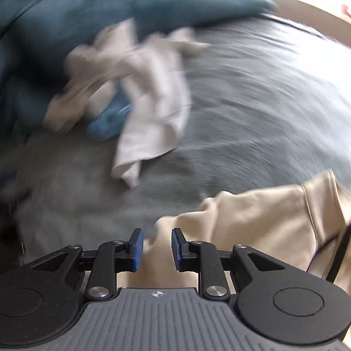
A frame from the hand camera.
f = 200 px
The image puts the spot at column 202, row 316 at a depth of 46 mm.
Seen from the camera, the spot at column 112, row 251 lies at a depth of 83 mm.
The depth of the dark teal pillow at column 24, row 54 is 356 mm.
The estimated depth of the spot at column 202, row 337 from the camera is 39 mm.
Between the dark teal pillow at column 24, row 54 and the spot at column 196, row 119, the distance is 495 mm.
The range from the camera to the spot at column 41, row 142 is 410 mm.
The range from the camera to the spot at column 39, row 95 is 430 mm.
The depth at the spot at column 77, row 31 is 368 mm.
